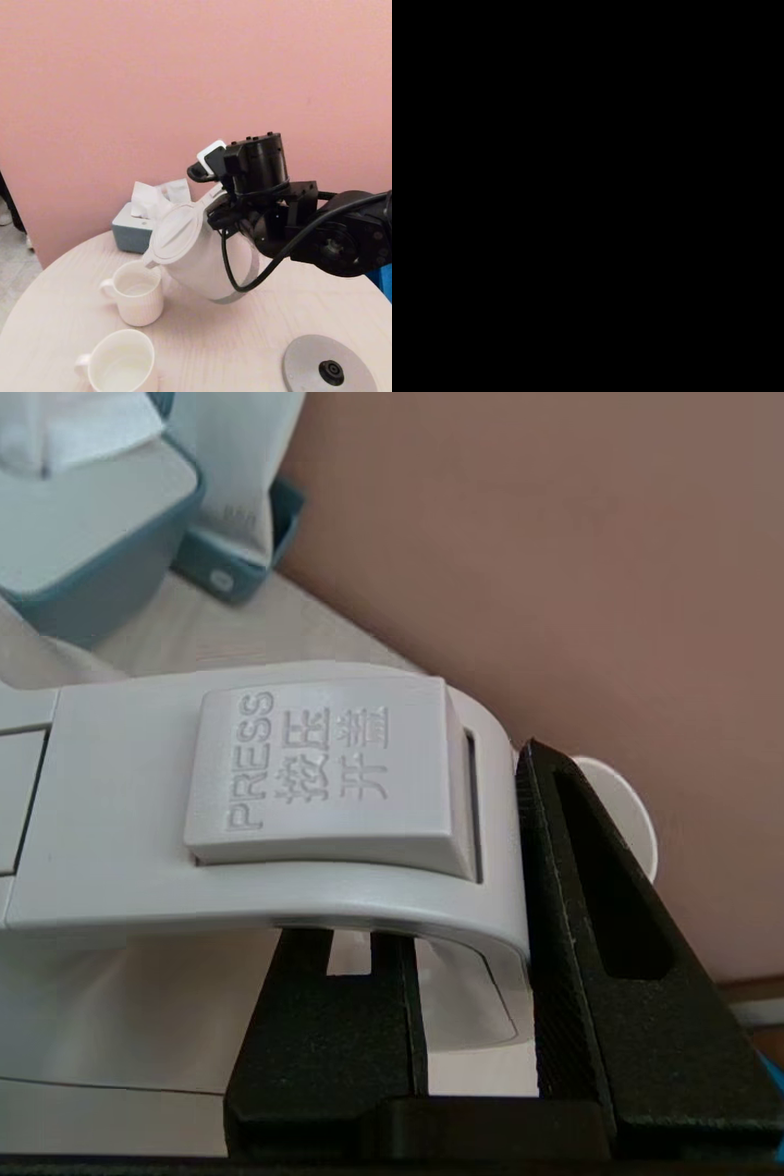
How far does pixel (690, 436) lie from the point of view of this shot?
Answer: 0.318 m
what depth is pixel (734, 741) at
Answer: 0.461 m
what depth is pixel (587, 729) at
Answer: 0.490 m
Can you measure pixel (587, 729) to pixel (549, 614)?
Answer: 0.106 m
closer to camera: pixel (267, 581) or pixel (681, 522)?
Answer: pixel (681, 522)
